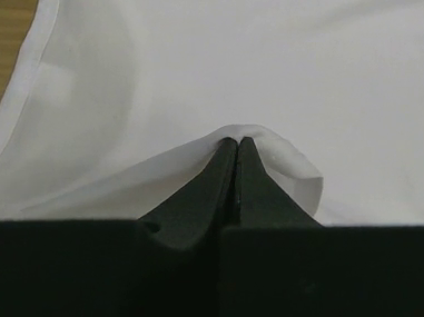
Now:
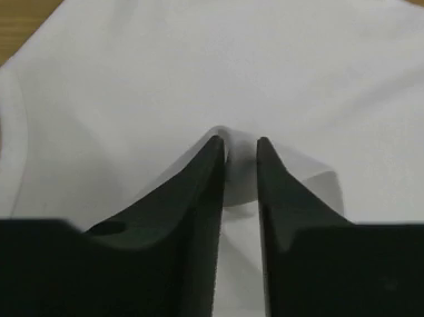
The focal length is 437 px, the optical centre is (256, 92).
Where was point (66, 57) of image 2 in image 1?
out of view
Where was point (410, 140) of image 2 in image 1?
[387, 51]
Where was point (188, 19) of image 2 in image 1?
out of view
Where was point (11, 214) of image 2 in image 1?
[42, 54]
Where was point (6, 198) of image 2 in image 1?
[39, 41]
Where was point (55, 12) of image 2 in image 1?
out of view
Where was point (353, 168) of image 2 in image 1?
[333, 65]
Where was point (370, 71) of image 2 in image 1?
out of view
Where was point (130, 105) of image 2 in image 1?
out of view
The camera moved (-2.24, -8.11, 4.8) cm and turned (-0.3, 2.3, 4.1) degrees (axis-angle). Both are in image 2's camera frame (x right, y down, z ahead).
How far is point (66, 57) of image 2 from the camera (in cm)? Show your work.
Same point in image 1: out of view, so can't triangulate
Estimated depth: about 25.7 cm
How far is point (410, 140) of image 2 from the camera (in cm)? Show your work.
Same point in image 1: (387, 51)
Lens distortion: small
Corrected for the turn = (387, 51) rotated by (0.3, -2.3, -4.1) degrees = (365, 41)
Disparity in y = 41 - 140 = -99 px
Pixels from centre = 41 - 92 = -51 px
Depth = (focal length * move down - pixels from centre * move ahead) / disparity = (437 * (-8.11) - (-51) * 4.8) / (-99) = (-3544.07 - (-244.8)) / (-99) = -3299.27 / (-99) = 33.3 cm
